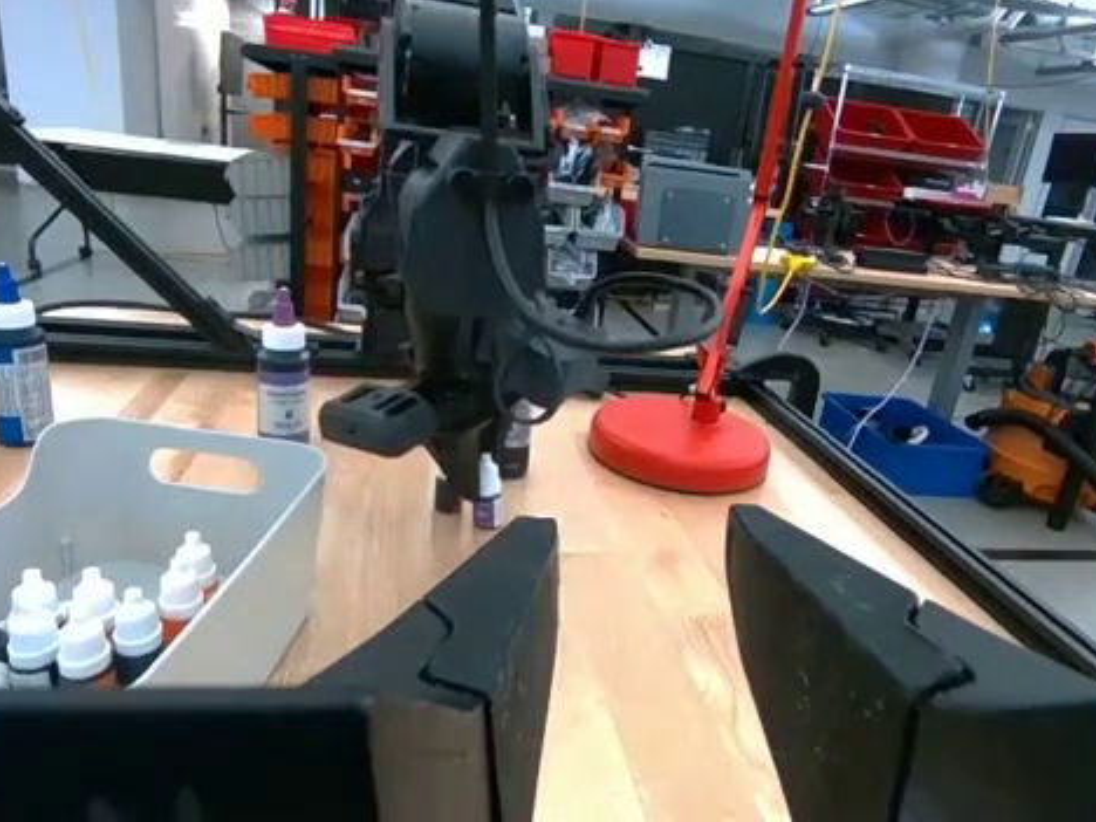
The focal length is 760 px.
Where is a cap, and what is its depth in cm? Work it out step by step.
Position in the image: (137, 621)
Endpoints: (137, 588), (137, 654)
Size in pixels = 654 - 588 = 66 px
True size ≈ 2.6 cm
Depth = focal length × true size / size in pixels = 760 × 2.6 / 66 = 29.9 cm
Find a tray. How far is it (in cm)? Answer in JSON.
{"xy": [90, 497], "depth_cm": 36.6}
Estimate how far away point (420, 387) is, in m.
0.413
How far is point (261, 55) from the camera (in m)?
2.653
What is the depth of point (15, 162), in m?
0.601
